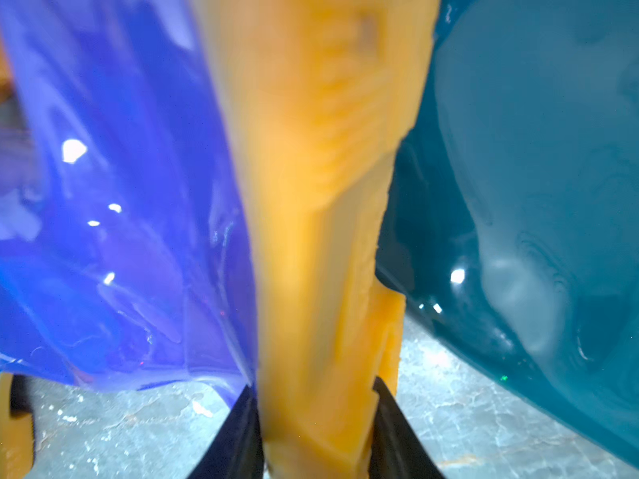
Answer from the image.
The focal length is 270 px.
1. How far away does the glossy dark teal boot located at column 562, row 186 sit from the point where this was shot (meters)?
0.117 meters
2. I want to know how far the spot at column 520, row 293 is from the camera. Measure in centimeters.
13.0 centimeters
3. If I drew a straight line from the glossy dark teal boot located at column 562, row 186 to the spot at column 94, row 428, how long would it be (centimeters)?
33.8 centimeters
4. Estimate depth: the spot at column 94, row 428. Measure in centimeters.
20.9 centimeters
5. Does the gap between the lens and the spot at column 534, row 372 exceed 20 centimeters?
nope
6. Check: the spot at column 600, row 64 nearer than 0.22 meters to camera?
yep
